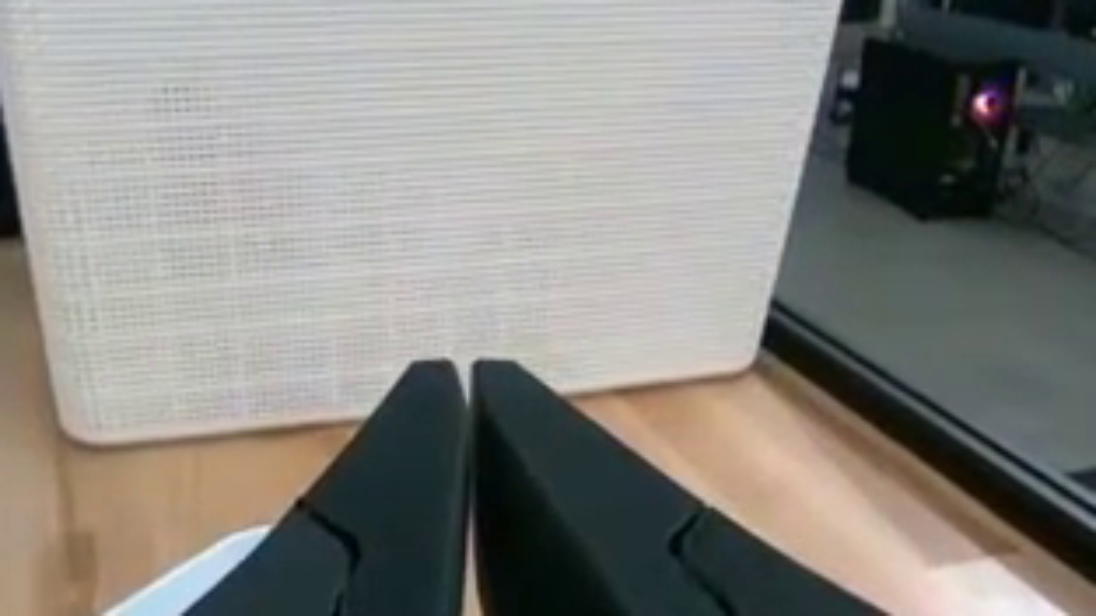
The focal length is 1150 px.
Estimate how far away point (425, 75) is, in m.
0.446
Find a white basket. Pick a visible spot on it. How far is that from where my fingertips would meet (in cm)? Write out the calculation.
Where the fingertips would meet: at (490, 434), depth ≈ 10.9 cm
White basket: at (411, 110), depth ≈ 45.1 cm
Ahead = object depth − fingertip depth = 45.1 − 10.9 = 34.2 cm
Right of the fingertips ≈ 0.2 cm
Down from the fingertips ≈ -6.9 cm
Distance = √(ahead² + right² + down²) = √(34.2² + 0.2² + (-6.9)²) = 34.9 cm
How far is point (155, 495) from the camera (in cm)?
45.4
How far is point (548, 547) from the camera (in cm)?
8.2
